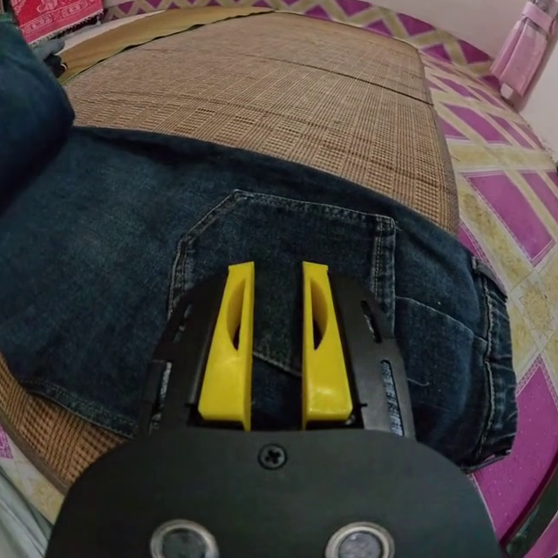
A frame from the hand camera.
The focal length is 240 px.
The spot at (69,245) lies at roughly 18.7 centimetres from the camera.
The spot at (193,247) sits 18.8 centimetres from the camera.
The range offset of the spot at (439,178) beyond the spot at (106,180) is 5.1 centimetres.
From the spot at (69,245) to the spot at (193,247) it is 13.7 centimetres.
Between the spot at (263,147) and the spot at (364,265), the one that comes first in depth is the spot at (364,265).
